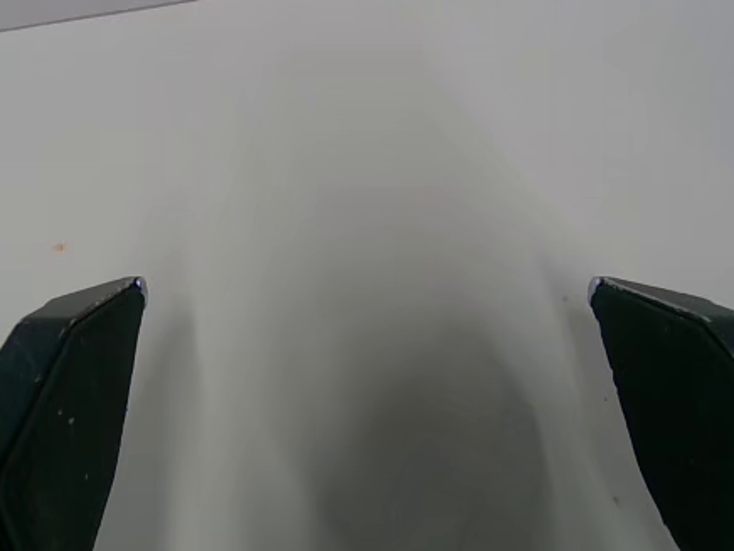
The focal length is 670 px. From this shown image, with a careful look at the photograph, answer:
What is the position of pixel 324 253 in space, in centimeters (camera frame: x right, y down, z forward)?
(-0.9, -0.4, 13.4)

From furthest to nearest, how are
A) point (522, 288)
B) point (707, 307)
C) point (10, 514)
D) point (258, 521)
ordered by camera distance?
1. point (522, 288)
2. point (258, 521)
3. point (707, 307)
4. point (10, 514)

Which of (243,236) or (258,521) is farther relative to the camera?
(243,236)

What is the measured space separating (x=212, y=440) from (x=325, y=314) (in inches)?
1.22

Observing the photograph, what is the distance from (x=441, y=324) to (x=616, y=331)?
0.035 meters

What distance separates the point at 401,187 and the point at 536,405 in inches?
2.16

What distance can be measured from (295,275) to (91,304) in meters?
0.056

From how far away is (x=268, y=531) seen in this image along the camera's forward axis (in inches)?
3.99

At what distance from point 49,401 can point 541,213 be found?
0.104 m

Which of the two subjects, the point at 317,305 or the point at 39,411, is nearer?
the point at 39,411

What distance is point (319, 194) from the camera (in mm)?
143

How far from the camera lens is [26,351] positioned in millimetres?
67

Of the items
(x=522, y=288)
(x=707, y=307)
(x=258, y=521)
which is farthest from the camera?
(x=522, y=288)

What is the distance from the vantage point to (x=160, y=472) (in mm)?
107

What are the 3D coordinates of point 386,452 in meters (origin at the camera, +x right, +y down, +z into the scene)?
(0.003, 0.029, 0.109)

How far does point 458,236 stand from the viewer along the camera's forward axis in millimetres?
136

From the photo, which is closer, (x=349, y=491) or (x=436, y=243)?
(x=349, y=491)

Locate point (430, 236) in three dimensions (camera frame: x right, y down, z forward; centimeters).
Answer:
(1.3, -0.8, 13.6)

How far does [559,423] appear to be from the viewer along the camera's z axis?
11.1cm

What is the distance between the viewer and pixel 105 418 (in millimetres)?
80

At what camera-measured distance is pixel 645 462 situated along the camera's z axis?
0.089m

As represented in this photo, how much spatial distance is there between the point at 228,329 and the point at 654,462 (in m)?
0.074

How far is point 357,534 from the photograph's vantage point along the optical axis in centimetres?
10.1
